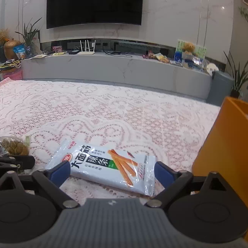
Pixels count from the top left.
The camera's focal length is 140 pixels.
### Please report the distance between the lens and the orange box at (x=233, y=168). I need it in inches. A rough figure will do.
Looks like 4 inches.

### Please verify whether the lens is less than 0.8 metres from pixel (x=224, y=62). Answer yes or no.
No.

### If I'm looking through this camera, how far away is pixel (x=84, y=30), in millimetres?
Close to 1471 millimetres.

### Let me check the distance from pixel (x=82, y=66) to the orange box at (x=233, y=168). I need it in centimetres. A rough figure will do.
Roughly 168 centimetres in a straight line.

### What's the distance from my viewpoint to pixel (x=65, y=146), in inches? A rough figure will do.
Estimated at 8 inches.

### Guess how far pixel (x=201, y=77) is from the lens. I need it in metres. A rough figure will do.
Looks like 1.36 metres.

